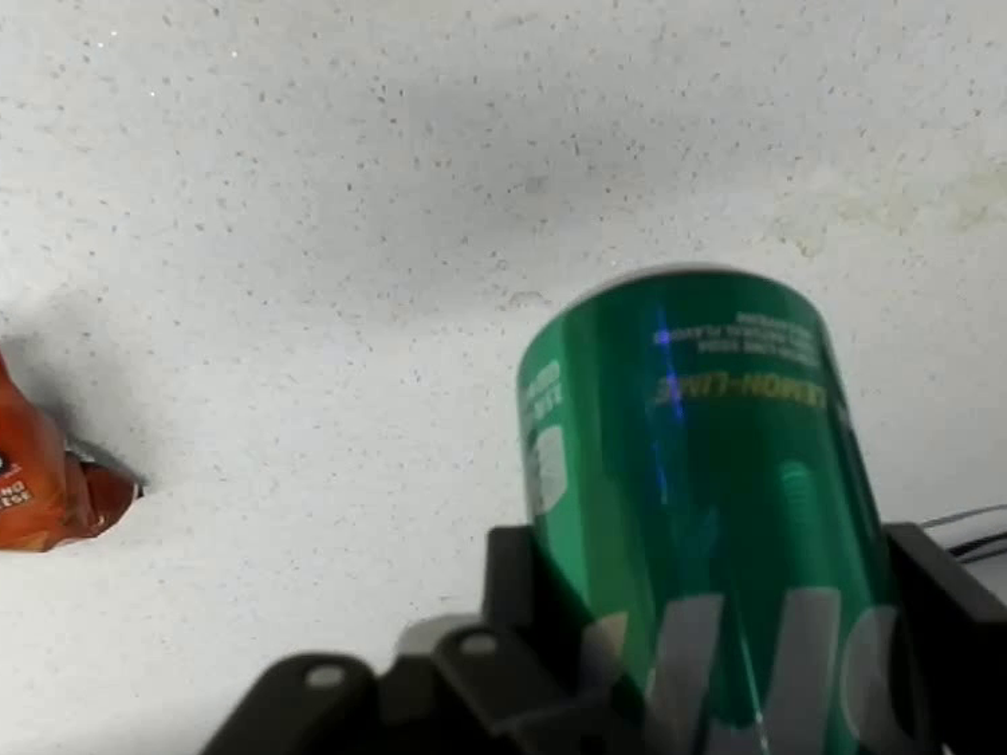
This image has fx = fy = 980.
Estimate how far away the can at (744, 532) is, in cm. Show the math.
Real size ~ 4.8 cm
Edges: (560, 585), (872, 497)
Apparent size = sqrt((872 - 560)**2 + (585 - 497)**2) = 324 px
Depth = focal length * real size / apparent size = 980 * 4.8 / 324 = 14.5 cm
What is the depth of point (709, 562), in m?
0.13
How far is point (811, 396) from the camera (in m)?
0.15
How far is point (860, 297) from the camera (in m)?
0.53
